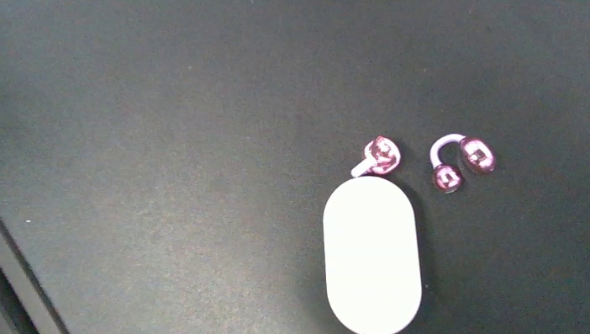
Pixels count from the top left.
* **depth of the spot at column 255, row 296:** 17 cm
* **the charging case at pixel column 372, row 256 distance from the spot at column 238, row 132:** 9 cm
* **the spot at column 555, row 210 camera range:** 16 cm
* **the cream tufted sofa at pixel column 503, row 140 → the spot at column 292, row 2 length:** not in the image
